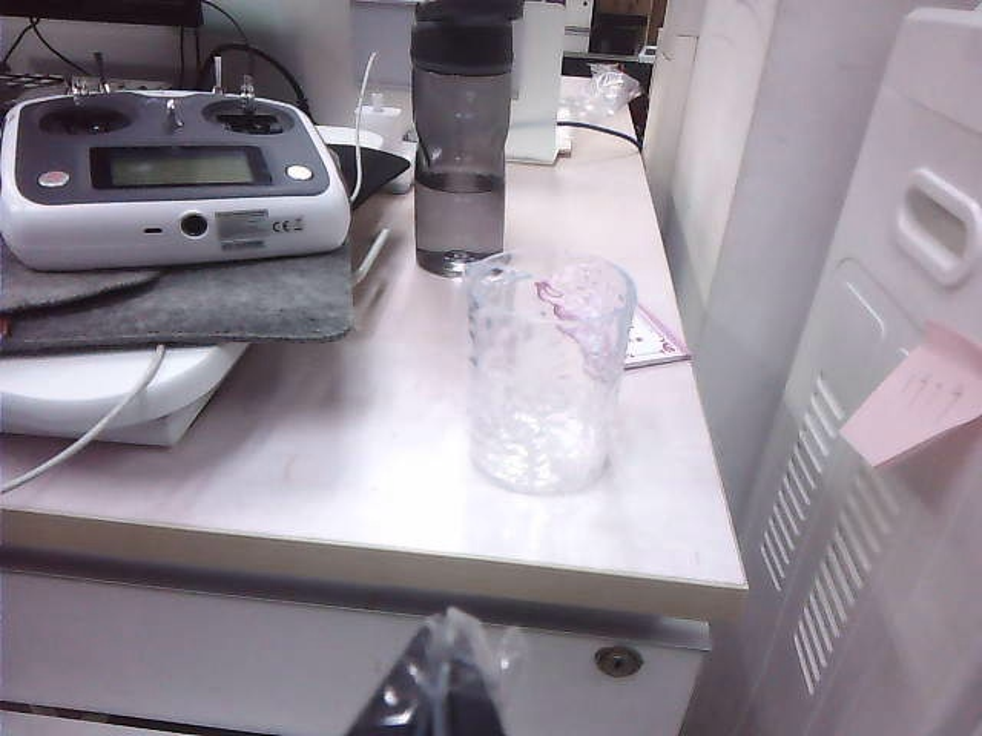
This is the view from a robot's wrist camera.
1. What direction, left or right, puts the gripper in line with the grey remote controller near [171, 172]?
Left, judging by the image.
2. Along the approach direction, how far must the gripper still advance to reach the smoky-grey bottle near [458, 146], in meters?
I'd say 0.444 m.
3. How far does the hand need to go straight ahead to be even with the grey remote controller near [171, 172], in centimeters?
About 30.8 cm, forward only.
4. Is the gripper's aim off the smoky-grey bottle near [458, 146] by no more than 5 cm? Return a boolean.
True
